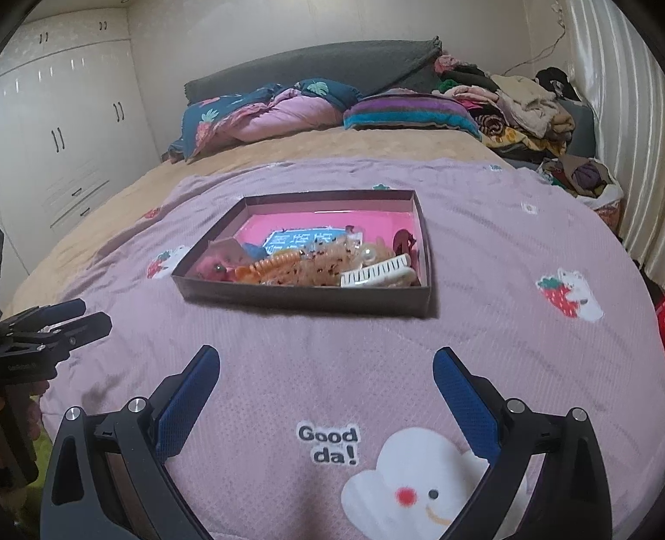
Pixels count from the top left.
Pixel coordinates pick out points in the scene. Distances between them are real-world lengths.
measured distance the point at 110,290 to the point at 397,438 ... 19.5 inches
closer to viewer the point at 534,309 vs the point at 110,290 ... the point at 534,309
farther from viewpoint the point at 105,347 vs the point at 303,52 ... the point at 303,52
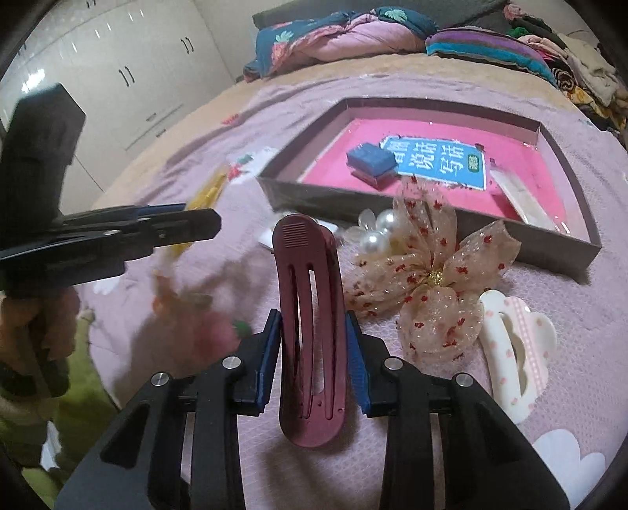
measured distance the point at 148,412 to the point at 496,152 ... 14.0 inches
closer to viewer the point at 259,349 vs the point at 506,189 ... the point at 259,349
farther from viewpoint the point at 295,373 vs the point at 148,412 ... the point at 295,373
